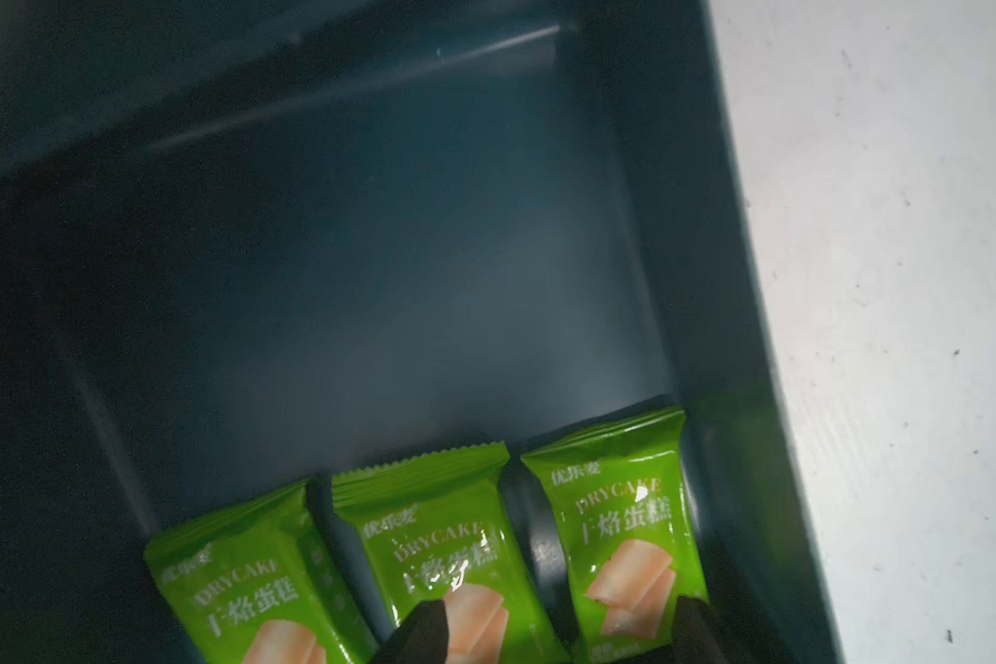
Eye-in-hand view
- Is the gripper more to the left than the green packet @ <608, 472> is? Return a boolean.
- true
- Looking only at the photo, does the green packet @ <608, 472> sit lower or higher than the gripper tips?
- higher
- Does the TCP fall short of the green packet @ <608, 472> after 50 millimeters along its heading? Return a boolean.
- false
